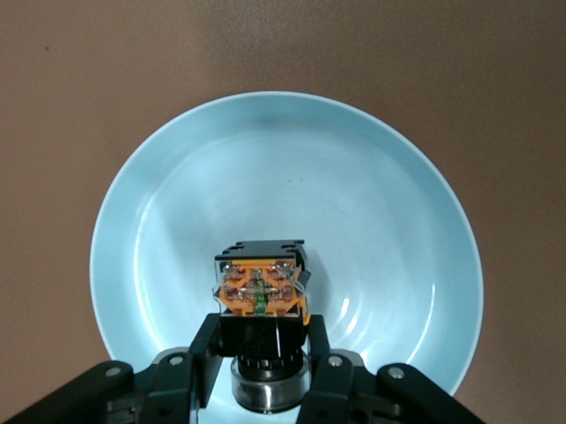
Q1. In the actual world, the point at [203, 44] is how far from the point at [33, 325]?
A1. ~0.196 m.

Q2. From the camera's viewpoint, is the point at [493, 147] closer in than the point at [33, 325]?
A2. Yes.

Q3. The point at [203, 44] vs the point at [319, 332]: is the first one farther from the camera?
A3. Yes.

